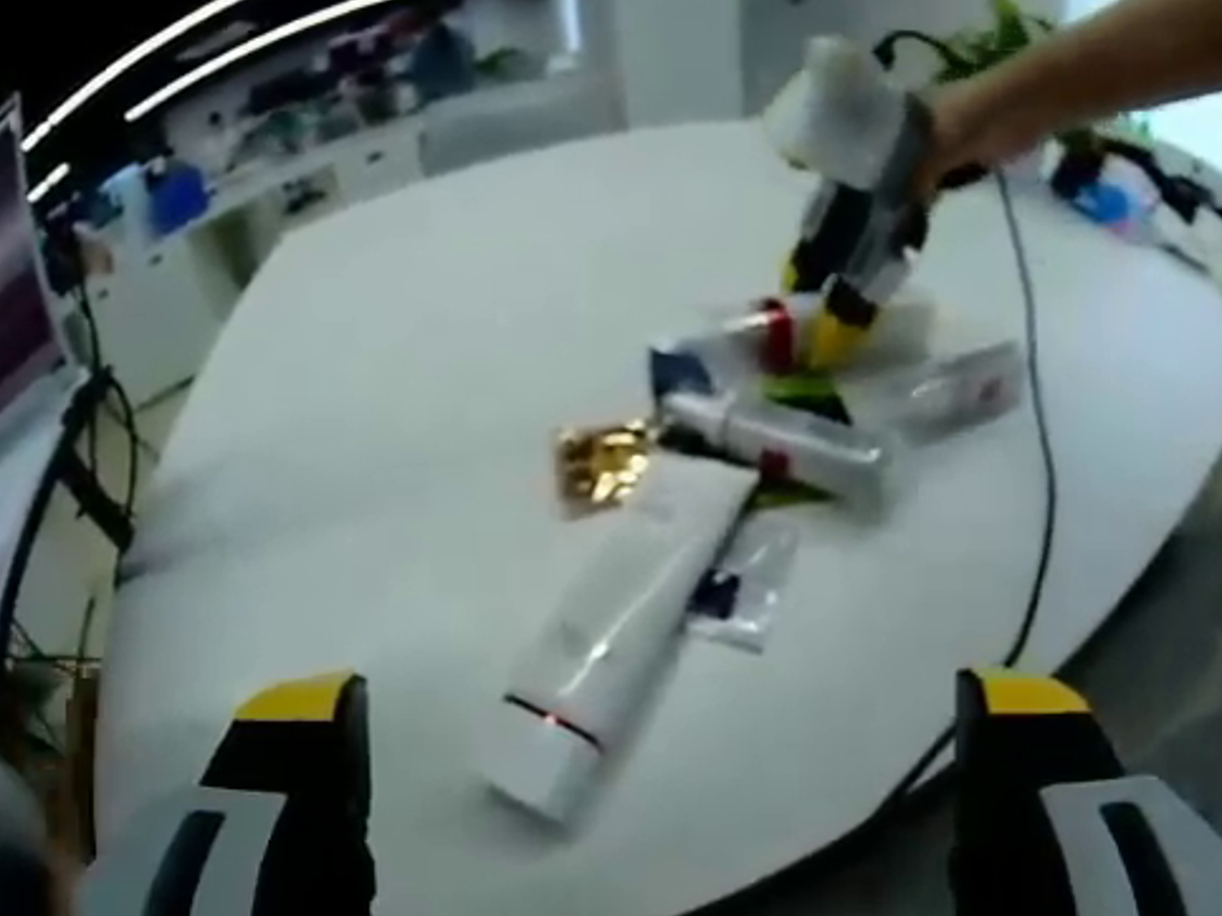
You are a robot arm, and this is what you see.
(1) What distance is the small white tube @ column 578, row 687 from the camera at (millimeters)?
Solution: About 183 mm.
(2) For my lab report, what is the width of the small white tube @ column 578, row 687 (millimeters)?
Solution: About 48 mm.
